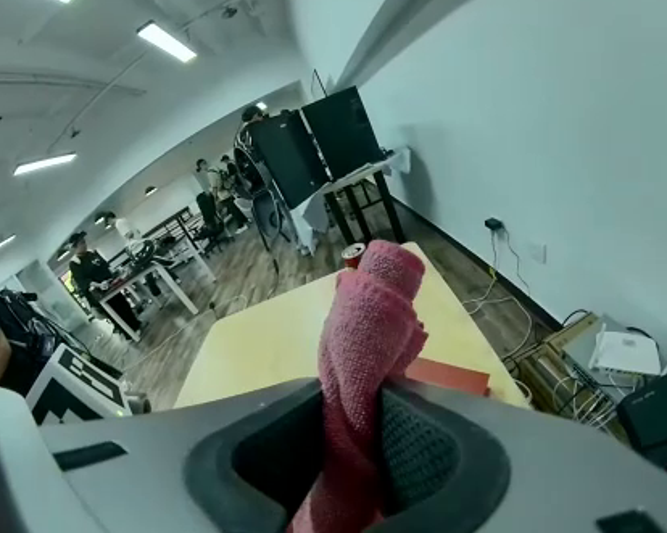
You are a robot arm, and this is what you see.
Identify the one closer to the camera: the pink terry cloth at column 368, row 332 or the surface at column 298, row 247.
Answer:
pink terry cloth at column 368, row 332
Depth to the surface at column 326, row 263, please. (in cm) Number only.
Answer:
231
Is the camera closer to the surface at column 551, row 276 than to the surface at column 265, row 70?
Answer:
yep
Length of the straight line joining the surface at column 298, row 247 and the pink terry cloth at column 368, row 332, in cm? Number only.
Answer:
267
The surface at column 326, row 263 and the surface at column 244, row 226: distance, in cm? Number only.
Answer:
289
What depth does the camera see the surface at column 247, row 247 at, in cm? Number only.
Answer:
381
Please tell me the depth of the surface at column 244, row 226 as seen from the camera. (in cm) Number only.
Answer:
456
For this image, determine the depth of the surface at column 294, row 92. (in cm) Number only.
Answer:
394
